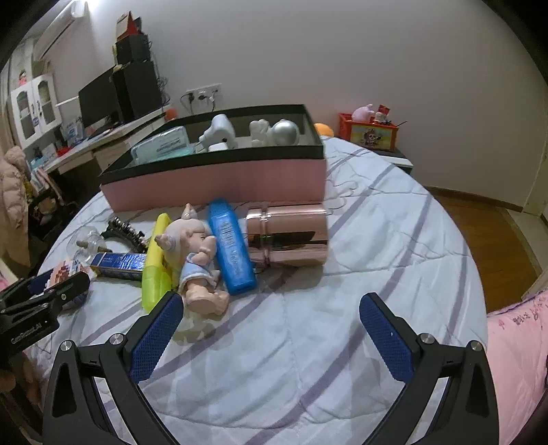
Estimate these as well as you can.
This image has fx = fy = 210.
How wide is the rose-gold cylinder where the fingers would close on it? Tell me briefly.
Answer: Around 5.0 centimeters, I'd say.
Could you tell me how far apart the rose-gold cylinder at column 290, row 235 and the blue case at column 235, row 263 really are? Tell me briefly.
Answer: Close to 4.6 centimeters.
